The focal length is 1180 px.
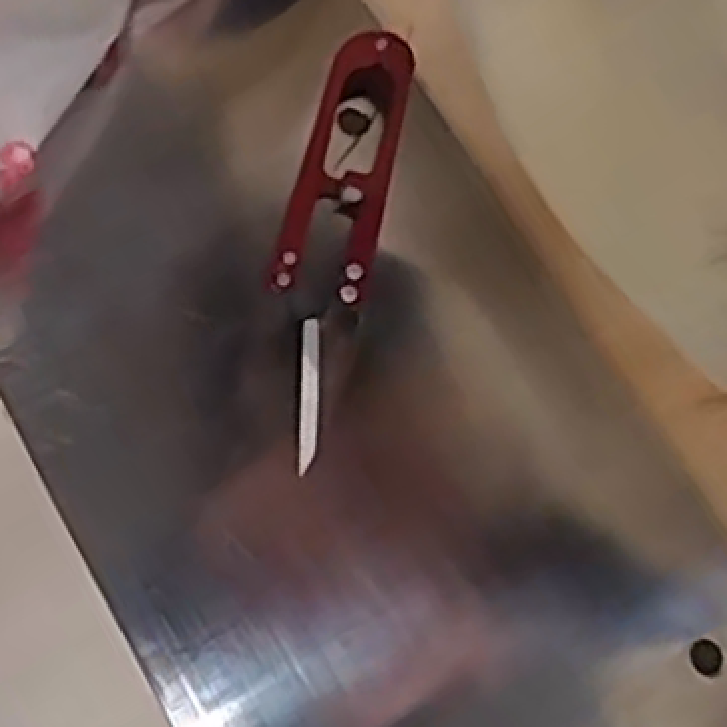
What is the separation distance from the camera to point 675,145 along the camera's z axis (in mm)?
240

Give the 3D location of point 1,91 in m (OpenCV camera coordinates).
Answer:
(-0.084, -0.063, 0.265)

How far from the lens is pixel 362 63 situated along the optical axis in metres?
0.313

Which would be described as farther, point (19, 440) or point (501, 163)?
point (501, 163)

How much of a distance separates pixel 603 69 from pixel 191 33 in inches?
7.75

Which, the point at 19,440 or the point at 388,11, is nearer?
the point at 19,440

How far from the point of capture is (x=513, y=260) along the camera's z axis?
34.2 cm

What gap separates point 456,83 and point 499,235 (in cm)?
4.6

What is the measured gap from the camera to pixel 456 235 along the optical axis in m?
0.343

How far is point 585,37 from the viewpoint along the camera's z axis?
246mm

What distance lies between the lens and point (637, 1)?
0.233 meters

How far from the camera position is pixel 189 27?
1.310ft

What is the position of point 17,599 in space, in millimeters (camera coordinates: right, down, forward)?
(-78, 53, 263)

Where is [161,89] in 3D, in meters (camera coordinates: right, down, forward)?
(-0.072, -0.099, 0.417)

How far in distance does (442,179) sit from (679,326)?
0.107 meters

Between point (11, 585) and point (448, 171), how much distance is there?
0.550 feet

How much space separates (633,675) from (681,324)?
0.762 feet

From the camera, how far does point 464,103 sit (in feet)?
1.117

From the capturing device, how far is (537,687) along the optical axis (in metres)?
0.558
